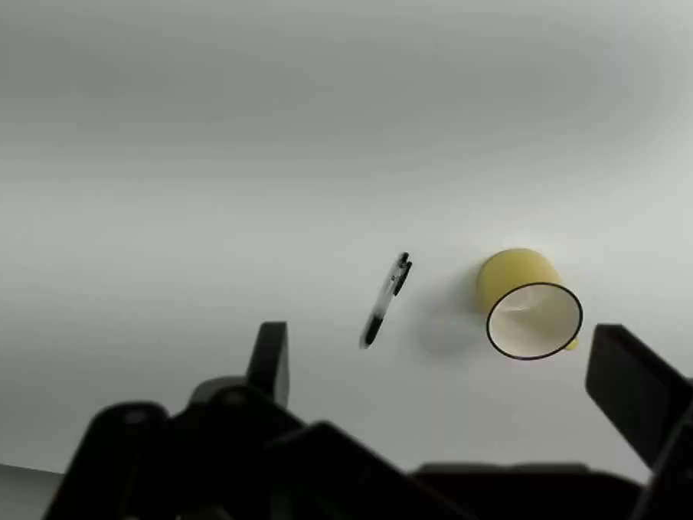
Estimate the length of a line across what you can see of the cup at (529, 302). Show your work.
True size ~ 11.9 cm
Edges: (516, 248), (543, 356)
Size in the image = sqrt((543 - 516)**2 + (356 - 248)**2) = 111 px
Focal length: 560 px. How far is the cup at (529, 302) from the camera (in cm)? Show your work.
Distance = focal length * true size / size in the image = 560 * 11.9 / 111 = 60.0 cm
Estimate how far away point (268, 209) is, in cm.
60.9
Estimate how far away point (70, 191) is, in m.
0.60
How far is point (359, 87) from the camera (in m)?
0.54
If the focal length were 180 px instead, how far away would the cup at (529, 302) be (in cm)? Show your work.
Distance = focal length * true size / size in the image = 180 * 11.9 / 111 = 19.3 cm
